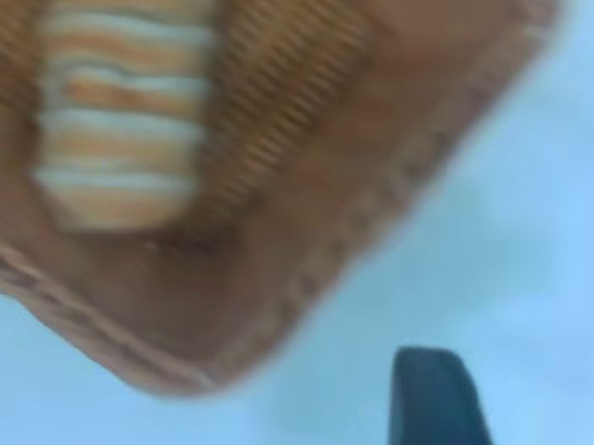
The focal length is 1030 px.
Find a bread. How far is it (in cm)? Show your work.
Pixel: (131, 41)
Edge pixels: (41, 30), (217, 39)
Size in the image = sqrt((217 - 41)^2 + (39 - 30)^2) = 176 px
Physical size: about 6.4 cm
Depth = focal length * physical size / size in the image = 1030 * 6.4 / 176 = 37.5 cm
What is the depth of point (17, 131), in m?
0.396
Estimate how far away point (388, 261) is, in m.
0.423
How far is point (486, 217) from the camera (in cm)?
42.2
